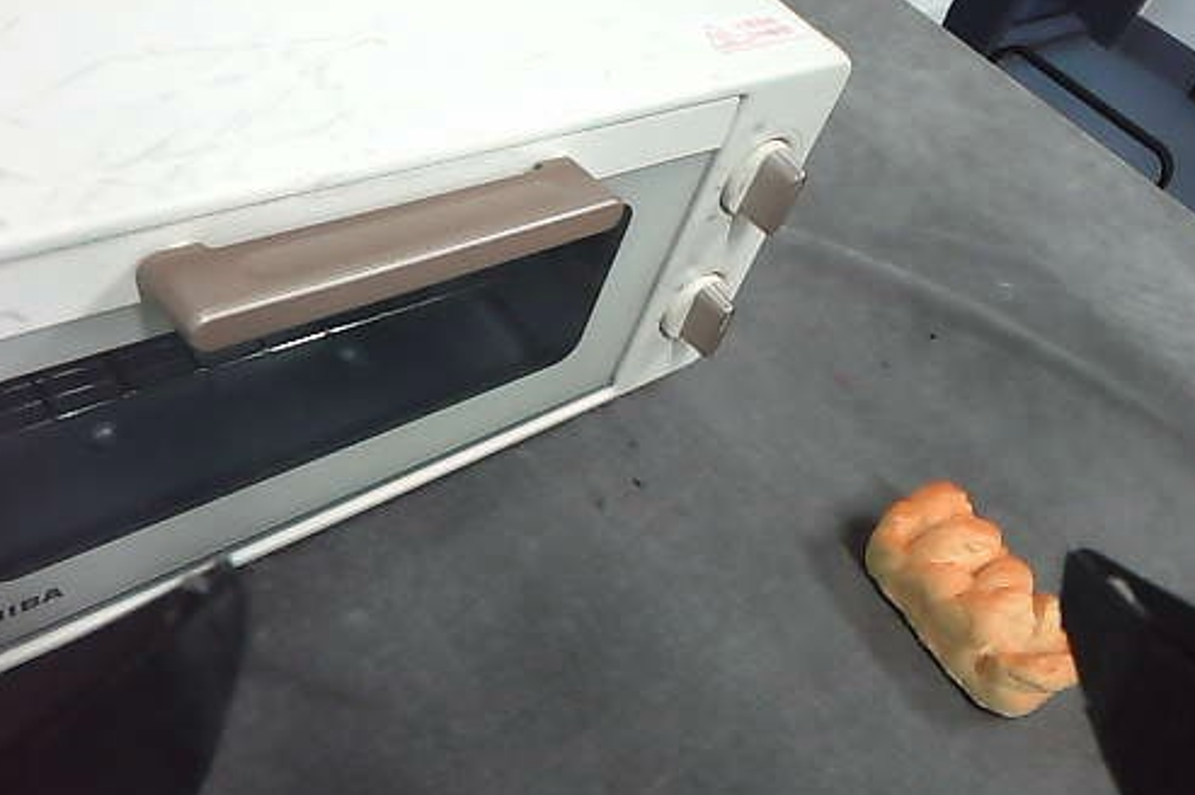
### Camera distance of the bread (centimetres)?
roughly 48.8cm

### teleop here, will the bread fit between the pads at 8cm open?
yes

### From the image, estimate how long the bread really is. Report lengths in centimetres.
roughly 10.3cm

